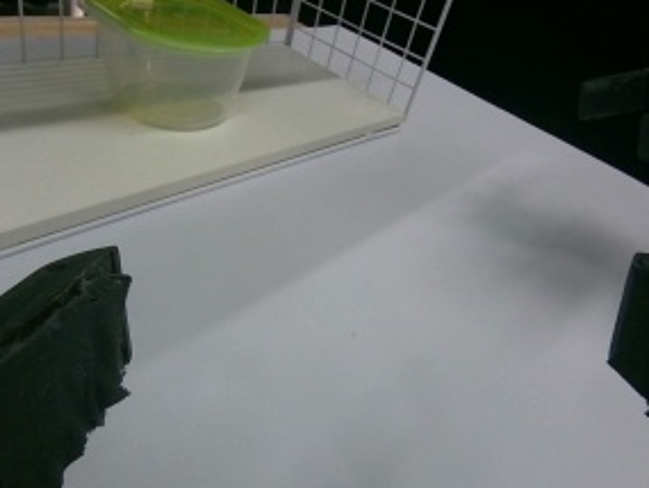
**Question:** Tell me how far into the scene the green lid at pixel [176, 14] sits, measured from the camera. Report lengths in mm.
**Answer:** I'd say 334 millimetres.

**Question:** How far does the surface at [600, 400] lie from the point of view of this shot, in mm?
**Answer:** About 251 millimetres from the camera.

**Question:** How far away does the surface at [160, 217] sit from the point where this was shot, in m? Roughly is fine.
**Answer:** Looks like 0.27 metres.

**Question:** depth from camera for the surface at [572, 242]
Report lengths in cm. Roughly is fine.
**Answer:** Roughly 38 centimetres.

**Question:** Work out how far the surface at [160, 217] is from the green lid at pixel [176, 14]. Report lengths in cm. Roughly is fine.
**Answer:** Estimated: 16 centimetres.

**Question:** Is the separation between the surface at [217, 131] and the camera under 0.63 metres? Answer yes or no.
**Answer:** yes

